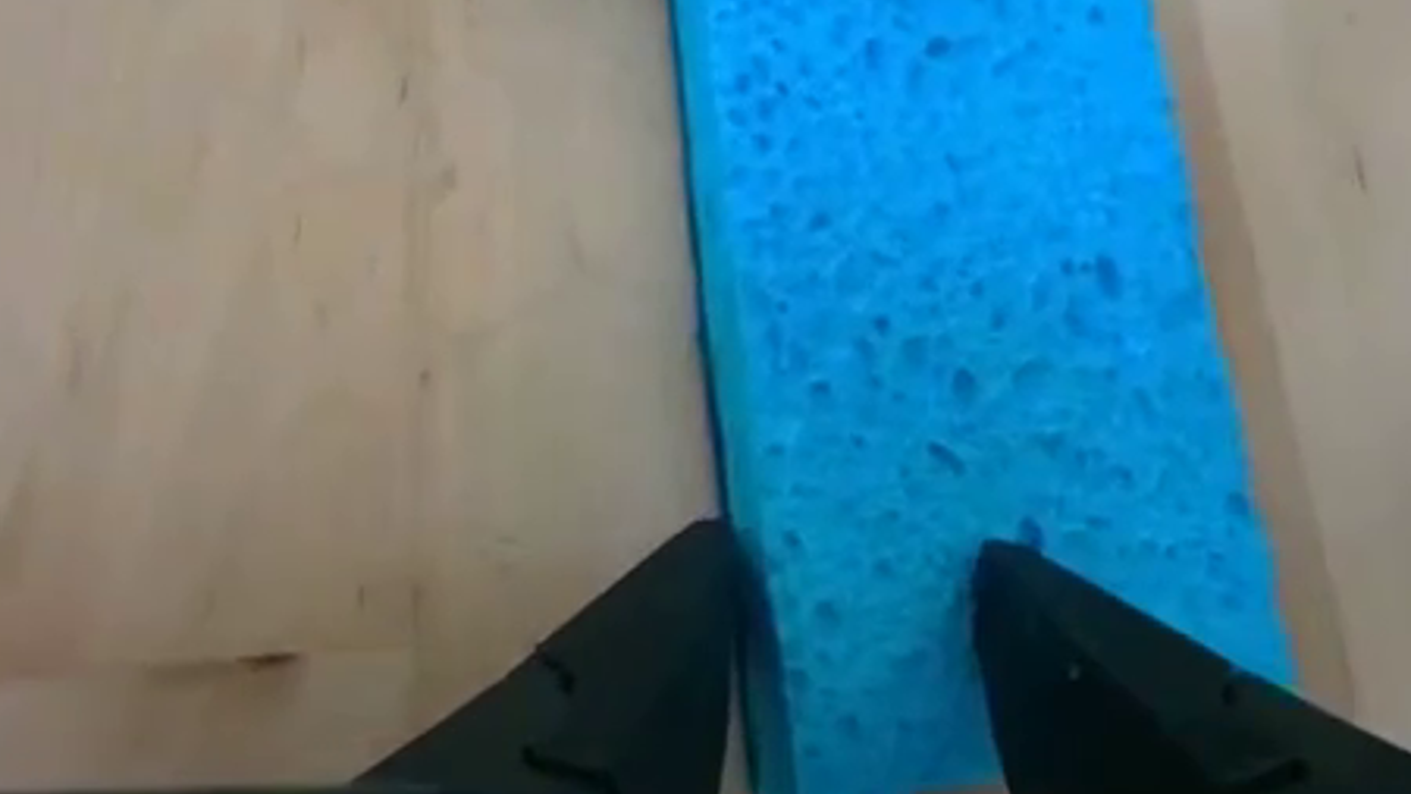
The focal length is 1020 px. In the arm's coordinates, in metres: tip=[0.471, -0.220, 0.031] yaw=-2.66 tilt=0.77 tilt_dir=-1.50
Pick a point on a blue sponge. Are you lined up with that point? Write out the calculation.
Blue sponge: at (973, 393)
Spot straight below the gripper: (855, 582)
Error right in the picture ~ 0.010 m
Error up in the picture ~ 0.019 m
Picture right, in the arm's axes = (cos(yaw), sin(yaw)) = (cos(-2.66), sin(-2.66)) = (-0.886, -0.463)
Picture up, in the arm's axes = (-sin(yaw), cos(yaw)) = (0.463, -0.886)
Move = error right * picture right + error up * picture up = 0.010 * (-0.886, -0.463) + 0.019 * (0.463, -0.886) = (0.000, -0.021) m
New position = tip + move = (0.471, -0.220) + (0.000, -0.021) = (0.471, -0.241) m
Distance to move = sqrt(0.000**2 + (-0.021)**2) = 0.021 m
Lined up (within 0.02 m)? 0.021 >= 0.02, so no
